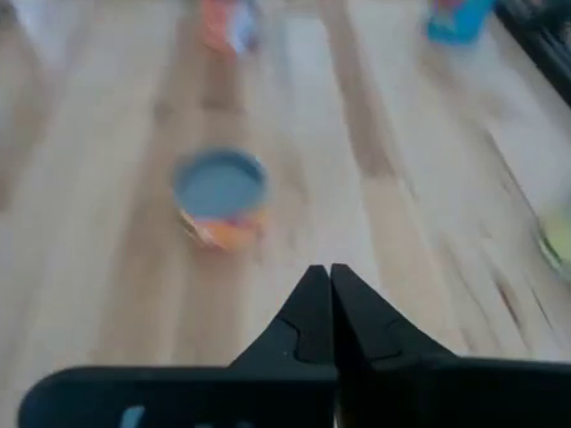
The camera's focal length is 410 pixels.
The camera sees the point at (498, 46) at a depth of 468 mm.
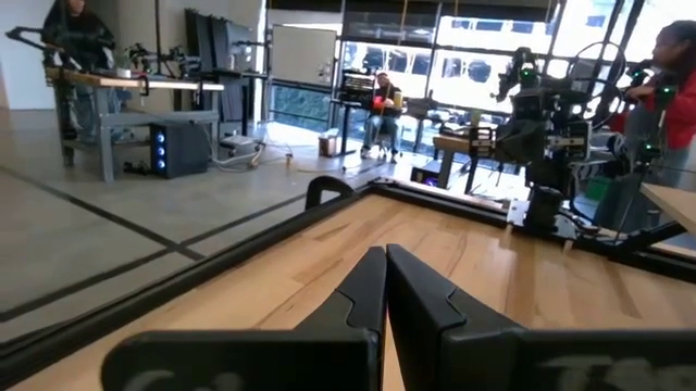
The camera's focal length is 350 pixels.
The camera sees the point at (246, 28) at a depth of 3942 mm.
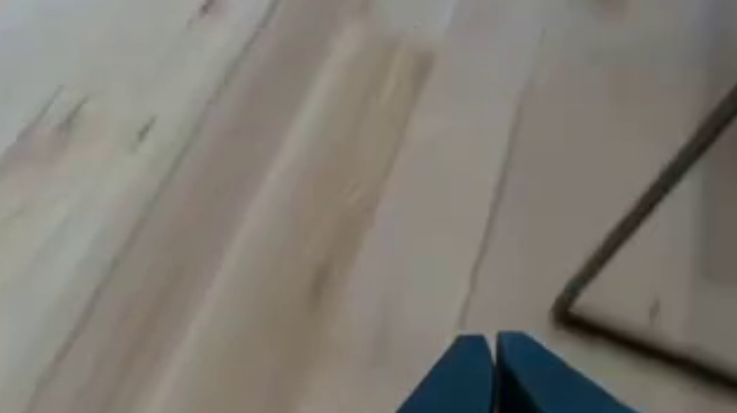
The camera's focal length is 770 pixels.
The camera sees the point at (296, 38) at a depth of 351 mm.
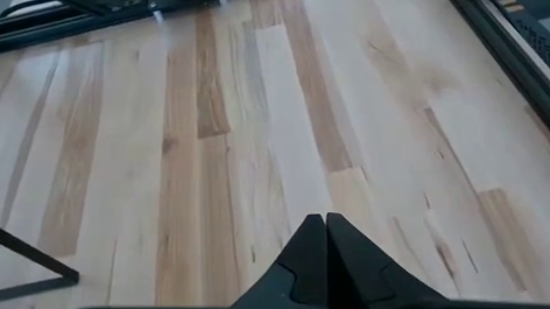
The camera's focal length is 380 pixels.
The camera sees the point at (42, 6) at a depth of 685 mm.
